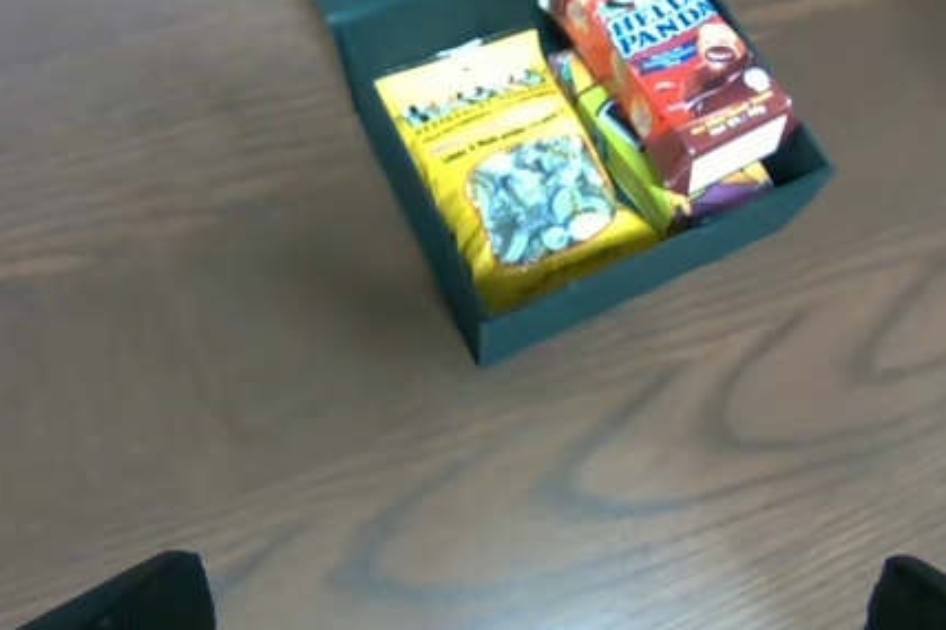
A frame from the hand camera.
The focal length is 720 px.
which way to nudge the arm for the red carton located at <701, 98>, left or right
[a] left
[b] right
[b] right
